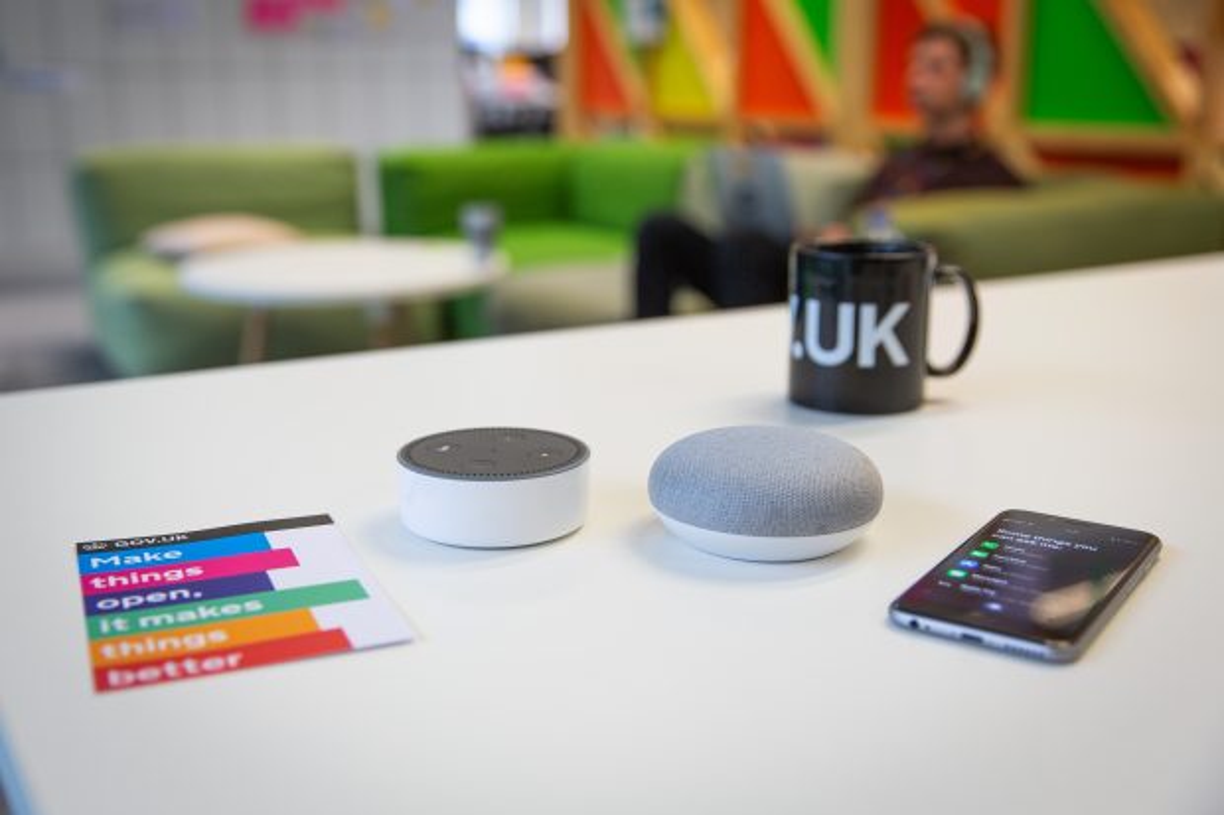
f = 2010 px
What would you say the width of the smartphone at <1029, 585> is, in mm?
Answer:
I'd put it at 65 mm.
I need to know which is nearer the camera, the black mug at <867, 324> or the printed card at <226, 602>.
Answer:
Closer: the printed card
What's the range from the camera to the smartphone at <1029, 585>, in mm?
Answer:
863 mm.
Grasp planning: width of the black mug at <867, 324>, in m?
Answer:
It measures about 0.094 m.
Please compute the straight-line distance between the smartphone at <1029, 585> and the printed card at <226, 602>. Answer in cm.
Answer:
Around 34.4 cm, point to point.
